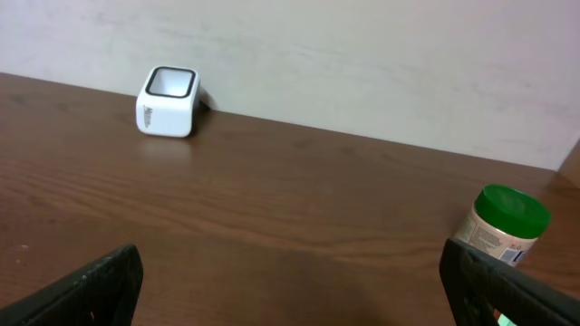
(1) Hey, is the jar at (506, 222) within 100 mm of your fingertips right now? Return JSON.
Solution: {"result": false}
